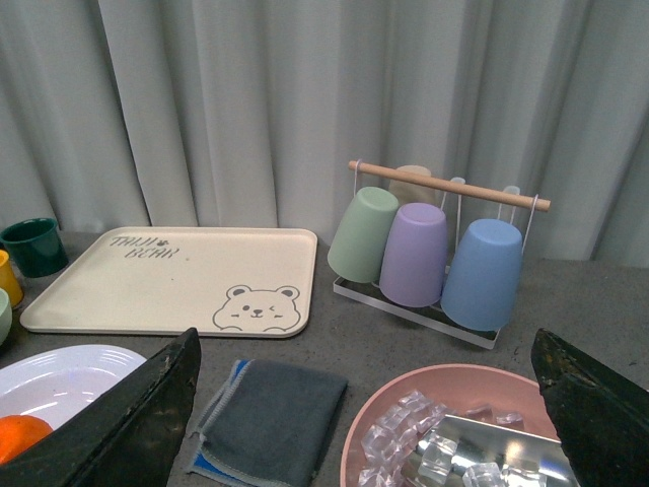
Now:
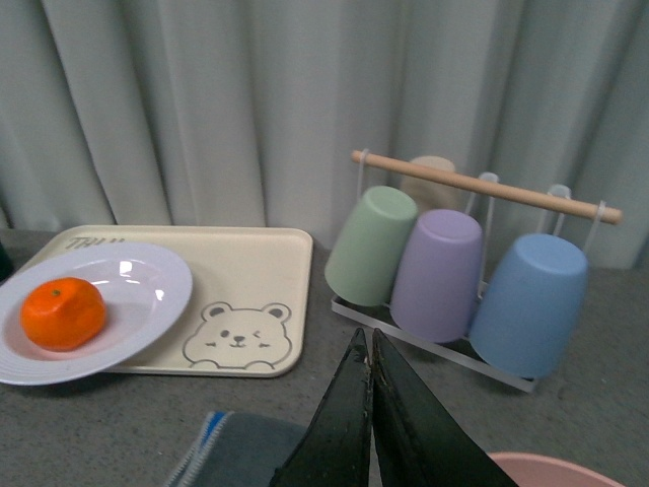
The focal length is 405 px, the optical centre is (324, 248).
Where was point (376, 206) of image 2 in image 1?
[367, 201]
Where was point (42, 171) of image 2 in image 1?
[92, 181]
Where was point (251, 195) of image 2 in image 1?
[266, 200]
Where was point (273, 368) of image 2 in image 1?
[285, 331]
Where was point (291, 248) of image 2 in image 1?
[299, 244]
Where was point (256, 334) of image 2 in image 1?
[271, 308]
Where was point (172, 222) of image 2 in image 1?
[198, 224]
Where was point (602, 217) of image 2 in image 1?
[536, 206]
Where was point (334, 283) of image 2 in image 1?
[334, 264]
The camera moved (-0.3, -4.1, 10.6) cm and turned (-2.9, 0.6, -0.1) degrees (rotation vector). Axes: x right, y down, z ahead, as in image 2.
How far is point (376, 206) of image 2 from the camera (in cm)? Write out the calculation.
In image 1: (367, 201)
Lens distortion: small
With the camera's turn undone = (367, 201) rotated by (2.9, -0.6, 0.1) degrees = (363, 180)
Parallax in y = 180 - 206 = -26 px
Pixels from centre = 180 - 248 = -68 px
Depth = (focal length * move down - pixels from centre * move ahead) / parallax = (405 * (-4.1) - (-68) * 10.6) / (-26) = (-1660.5 - (-720.8)) / (-26) = -939.7 / (-26) = 36.1 cm
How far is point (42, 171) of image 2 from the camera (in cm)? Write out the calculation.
In image 1: (92, 181)
Lens distortion: small
With the camera's turn undone = (92, 181) rotated by (2.9, -0.6, 0.1) degrees = (84, 159)
Parallax in x = 84 - 42 = 42 px
Pixels from centre = 84 - 324 = -240 px
Depth = (focal length * move right - pixels from centre * move ahead) / parallax = (405 * (-0.3) - (-240) * 10.6) / 42 = (-121.5 - (-2544)) / 42 = 2422.5 / 42 = 57.7 cm
